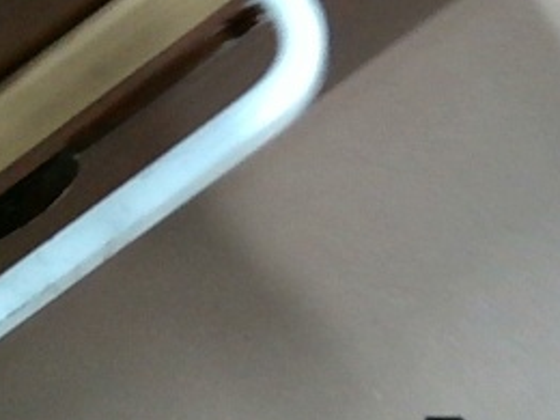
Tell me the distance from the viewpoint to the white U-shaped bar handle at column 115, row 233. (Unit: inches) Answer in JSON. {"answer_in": 5.9}
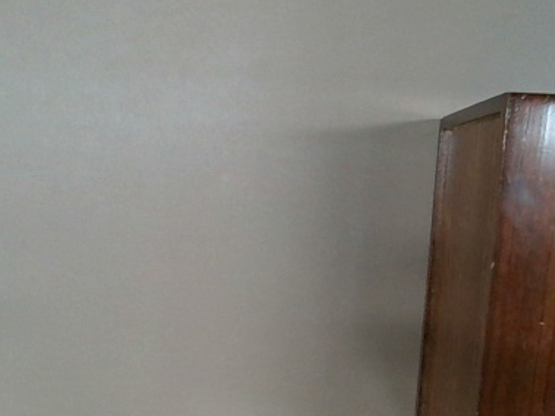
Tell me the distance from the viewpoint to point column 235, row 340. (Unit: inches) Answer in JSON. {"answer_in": 24.0}
